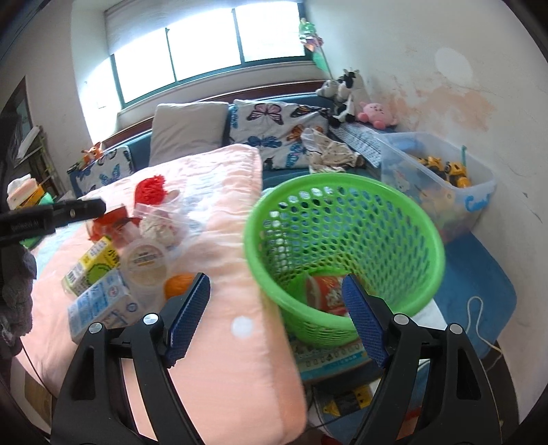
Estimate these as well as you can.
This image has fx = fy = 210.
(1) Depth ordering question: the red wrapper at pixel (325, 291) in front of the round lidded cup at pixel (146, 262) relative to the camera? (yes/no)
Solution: no
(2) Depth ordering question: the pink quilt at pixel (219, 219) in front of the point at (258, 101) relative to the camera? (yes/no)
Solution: yes
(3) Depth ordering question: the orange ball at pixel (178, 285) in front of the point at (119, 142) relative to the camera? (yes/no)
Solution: yes
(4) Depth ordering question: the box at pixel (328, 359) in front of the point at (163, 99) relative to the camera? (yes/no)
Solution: yes
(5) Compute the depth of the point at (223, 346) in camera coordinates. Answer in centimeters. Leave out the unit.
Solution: 16.7
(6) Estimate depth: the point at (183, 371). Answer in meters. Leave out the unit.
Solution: 0.147
